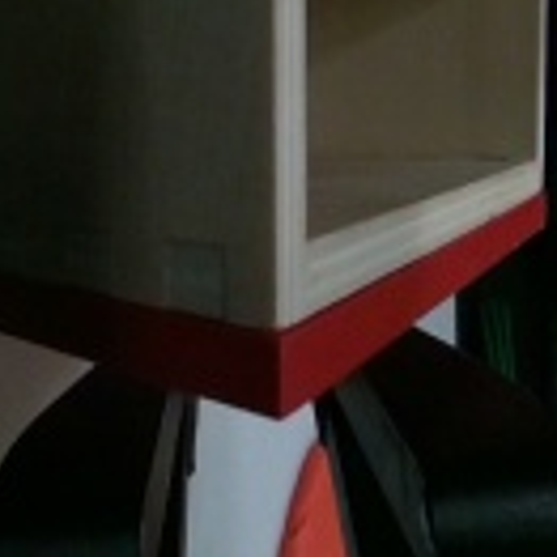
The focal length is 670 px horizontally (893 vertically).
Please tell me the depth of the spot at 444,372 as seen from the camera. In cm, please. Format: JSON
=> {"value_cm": 9.8}
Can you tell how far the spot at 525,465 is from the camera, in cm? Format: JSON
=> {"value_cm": 7.8}
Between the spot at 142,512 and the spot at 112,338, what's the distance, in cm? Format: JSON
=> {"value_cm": 1.6}
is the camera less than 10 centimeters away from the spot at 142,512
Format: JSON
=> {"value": true}
